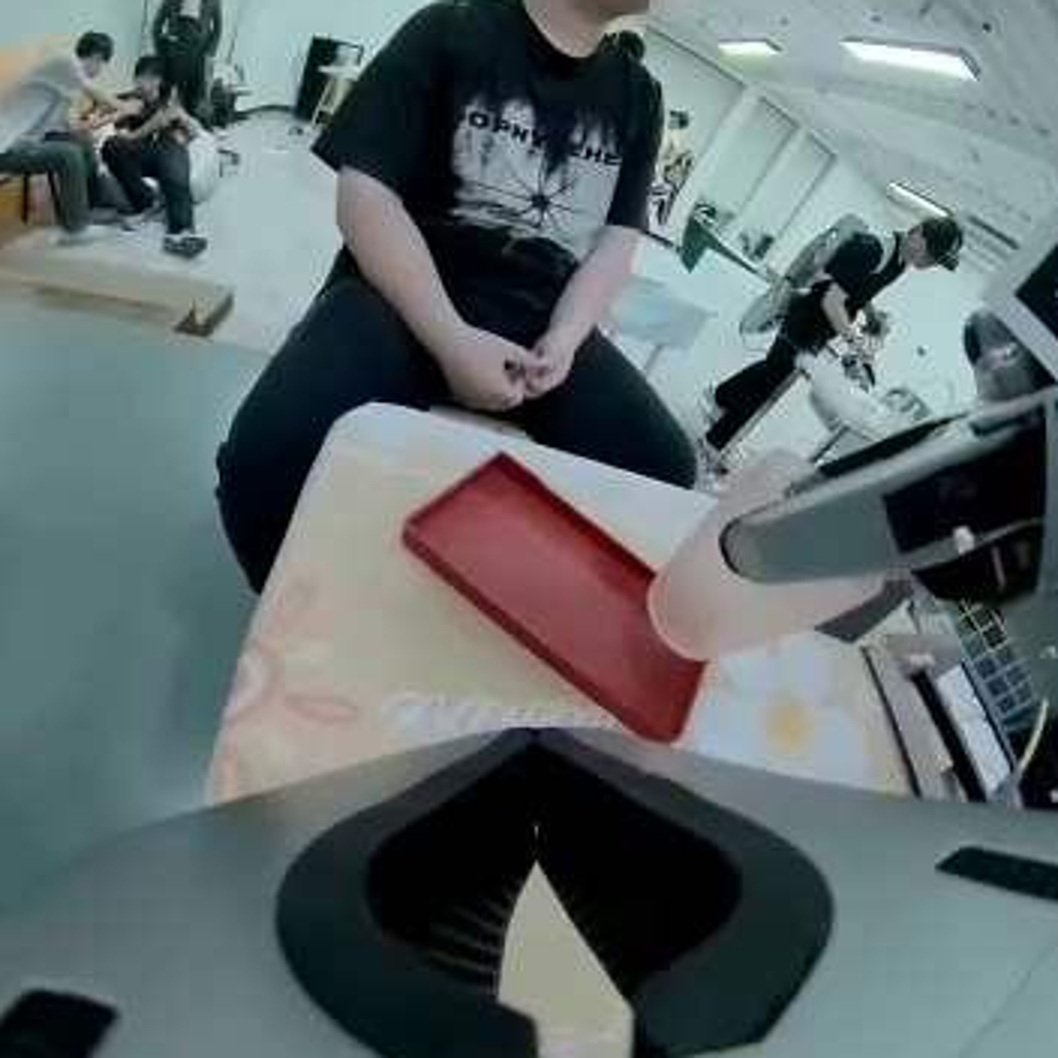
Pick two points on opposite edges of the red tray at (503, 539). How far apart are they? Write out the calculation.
True size ≈ 20.5 cm
Opposite edges: (446, 492), (695, 695)
Size in pixels = √((695 − 446)² + (695 − 492)²) = 321 px
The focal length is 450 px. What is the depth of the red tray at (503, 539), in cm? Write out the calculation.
Depth = focal length × true size / size in pixels = 450 × 20.5 / 321 = 28.7 cm
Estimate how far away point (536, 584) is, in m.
0.277
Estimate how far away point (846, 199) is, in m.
4.432
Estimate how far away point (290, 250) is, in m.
2.080
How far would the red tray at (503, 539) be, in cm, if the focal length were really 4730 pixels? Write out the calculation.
Depth = focal length × true size / size in pixels = 4730 × 20.5 / 321 = 302.1 cm
